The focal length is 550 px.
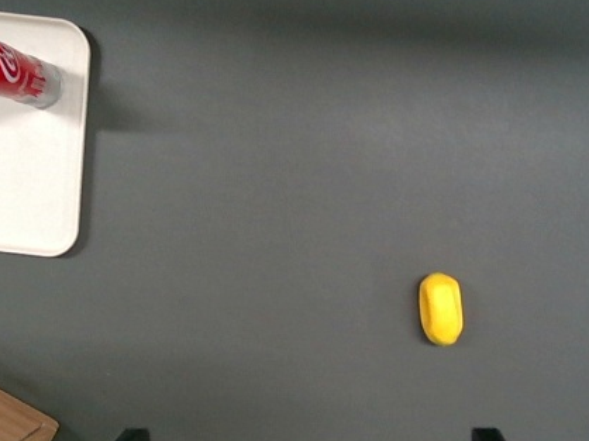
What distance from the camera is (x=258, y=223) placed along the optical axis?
0.64m

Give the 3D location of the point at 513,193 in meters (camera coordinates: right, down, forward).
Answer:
(0.254, -0.031, 0.613)

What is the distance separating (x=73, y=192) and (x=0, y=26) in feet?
0.66

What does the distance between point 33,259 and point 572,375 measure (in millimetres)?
654

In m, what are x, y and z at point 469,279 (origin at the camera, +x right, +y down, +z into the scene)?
(0.206, 0.069, 0.620)

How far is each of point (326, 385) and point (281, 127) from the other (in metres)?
0.31

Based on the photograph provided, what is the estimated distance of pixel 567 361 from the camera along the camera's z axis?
24.25 inches

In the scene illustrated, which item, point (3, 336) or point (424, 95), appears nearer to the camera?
point (424, 95)

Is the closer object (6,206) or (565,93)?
(565,93)

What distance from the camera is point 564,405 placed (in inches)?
24.34

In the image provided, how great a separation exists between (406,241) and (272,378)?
0.744 feet

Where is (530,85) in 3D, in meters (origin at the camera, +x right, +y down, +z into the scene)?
(0.269, -0.155, 0.608)

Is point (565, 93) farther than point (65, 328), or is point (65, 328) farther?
point (65, 328)

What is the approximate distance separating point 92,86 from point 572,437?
2.304 feet

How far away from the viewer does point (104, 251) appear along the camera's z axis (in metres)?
0.65

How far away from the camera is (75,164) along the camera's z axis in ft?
2.12

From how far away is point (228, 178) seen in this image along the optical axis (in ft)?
2.08

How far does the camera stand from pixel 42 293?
65.6 cm

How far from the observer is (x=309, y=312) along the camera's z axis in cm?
63.5

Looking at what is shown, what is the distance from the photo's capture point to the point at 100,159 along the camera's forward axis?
0.65m

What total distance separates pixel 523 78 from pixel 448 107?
9.2cm
